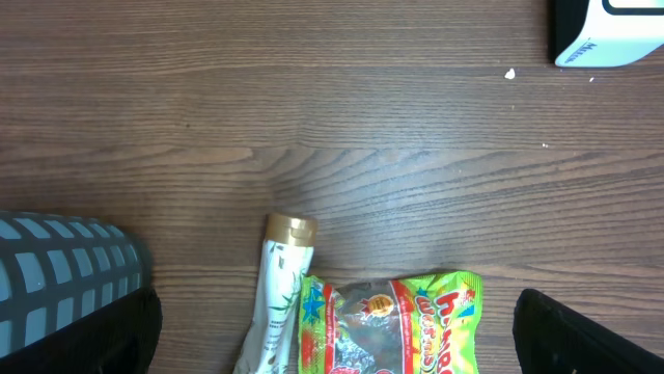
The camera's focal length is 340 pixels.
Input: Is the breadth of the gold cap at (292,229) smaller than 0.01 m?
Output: No.
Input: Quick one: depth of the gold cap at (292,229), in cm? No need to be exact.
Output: 30
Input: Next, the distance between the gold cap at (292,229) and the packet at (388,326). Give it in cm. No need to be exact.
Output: 12
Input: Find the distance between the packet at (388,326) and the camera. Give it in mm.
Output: 305
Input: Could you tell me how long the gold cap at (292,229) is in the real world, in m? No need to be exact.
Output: 0.05
